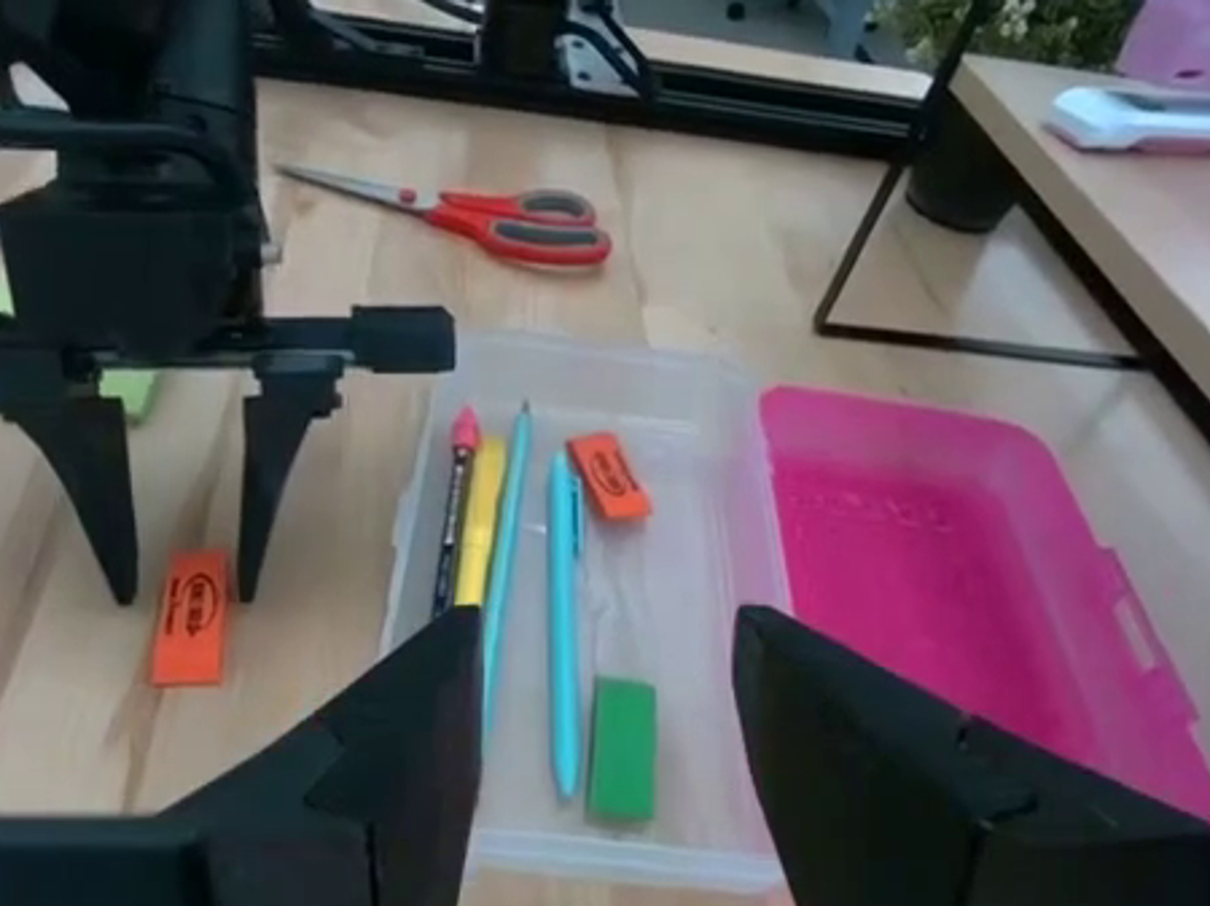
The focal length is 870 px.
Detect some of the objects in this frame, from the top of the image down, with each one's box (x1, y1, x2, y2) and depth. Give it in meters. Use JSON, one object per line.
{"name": "red scissors", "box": [277, 164, 613, 266], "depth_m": 0.479}
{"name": "clear plastic box", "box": [382, 333, 788, 893], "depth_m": 0.333}
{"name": "blue pen", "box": [484, 401, 530, 742], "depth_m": 0.328}
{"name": "black pencil", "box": [430, 406, 479, 616], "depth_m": 0.365}
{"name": "orange eraser", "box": [567, 433, 651, 522], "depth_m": 0.364}
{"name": "yellow marker", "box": [454, 436, 508, 608], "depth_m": 0.326}
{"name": "blue pen", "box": [549, 452, 583, 798], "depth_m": 0.347}
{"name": "green block", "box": [586, 677, 659, 825], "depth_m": 0.283}

